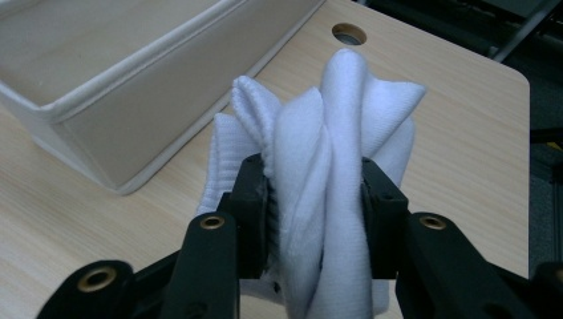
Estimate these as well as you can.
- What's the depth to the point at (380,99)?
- Looking through the camera, the point at (380,99) is about 12cm away.
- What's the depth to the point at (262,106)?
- Looking through the camera, the point at (262,106) is about 11cm away.
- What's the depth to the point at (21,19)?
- Looking through the camera, the point at (21,19) is about 20cm away.
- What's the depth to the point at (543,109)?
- Looking through the camera, the point at (543,109) is about 139cm away.
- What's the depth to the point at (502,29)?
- Looking through the camera, the point at (502,29) is about 170cm away.
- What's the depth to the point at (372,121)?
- Looking through the camera, the point at (372,121) is about 11cm away.
